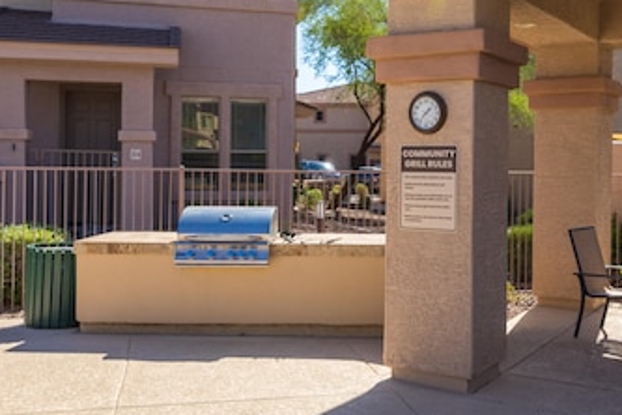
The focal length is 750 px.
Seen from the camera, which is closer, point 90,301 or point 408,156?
point 408,156

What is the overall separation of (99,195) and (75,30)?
10.8 feet

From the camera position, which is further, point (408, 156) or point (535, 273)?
point (535, 273)

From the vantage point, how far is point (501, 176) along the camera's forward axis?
252 inches

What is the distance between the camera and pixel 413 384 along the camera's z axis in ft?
20.8

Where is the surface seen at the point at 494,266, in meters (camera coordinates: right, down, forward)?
(1.56, 0.50, 6.33)

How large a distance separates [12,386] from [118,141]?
10.1 m

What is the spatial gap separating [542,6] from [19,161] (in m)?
10.6

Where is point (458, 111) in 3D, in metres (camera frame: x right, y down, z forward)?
(1.20, -0.78, 5.99)

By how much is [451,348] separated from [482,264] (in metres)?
0.73

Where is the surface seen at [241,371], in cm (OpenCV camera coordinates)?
(-59, 143, 682)

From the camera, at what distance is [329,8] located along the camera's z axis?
2466 centimetres

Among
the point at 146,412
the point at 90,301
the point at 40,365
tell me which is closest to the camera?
the point at 146,412

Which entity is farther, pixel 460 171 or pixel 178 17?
pixel 178 17

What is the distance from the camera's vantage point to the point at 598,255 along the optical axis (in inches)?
317

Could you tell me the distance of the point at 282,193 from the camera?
14.7m

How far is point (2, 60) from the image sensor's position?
14174 mm

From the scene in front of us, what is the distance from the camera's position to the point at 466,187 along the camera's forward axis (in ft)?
19.6

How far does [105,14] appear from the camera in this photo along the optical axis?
15217 millimetres

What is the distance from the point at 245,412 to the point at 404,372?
1.46 m

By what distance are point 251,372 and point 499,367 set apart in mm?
2199

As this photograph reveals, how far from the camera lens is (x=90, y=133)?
16.6 meters

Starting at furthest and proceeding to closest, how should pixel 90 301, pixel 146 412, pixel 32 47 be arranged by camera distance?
1. pixel 32 47
2. pixel 90 301
3. pixel 146 412
